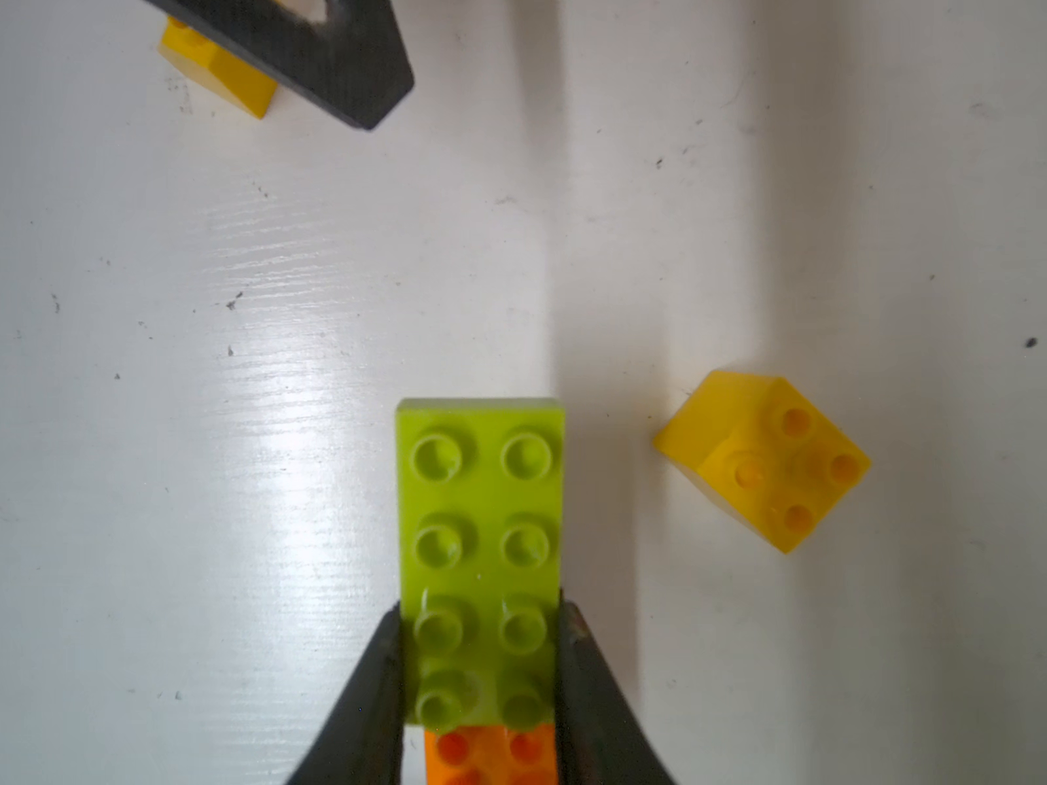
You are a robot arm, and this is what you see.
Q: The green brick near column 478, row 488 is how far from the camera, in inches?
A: ~3.1 in
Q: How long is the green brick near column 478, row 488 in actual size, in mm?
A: ~58 mm
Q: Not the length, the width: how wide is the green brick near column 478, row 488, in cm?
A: ~3.0 cm
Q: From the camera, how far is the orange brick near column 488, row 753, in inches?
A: ~3.4 in
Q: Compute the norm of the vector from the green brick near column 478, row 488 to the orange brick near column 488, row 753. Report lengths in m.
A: ~0.052 m
